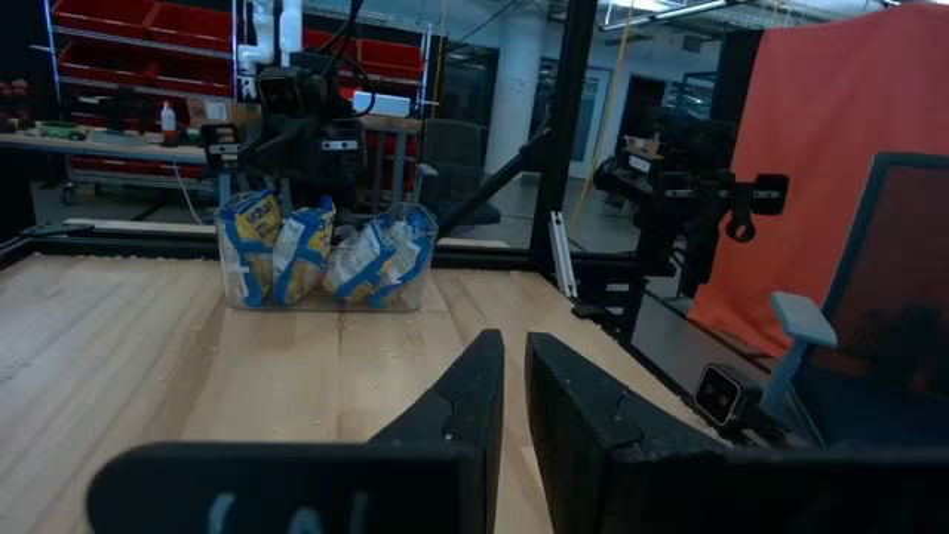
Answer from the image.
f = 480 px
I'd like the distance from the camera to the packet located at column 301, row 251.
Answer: about 54.2 centimeters
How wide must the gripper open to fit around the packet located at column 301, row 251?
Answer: about 5.5 centimeters
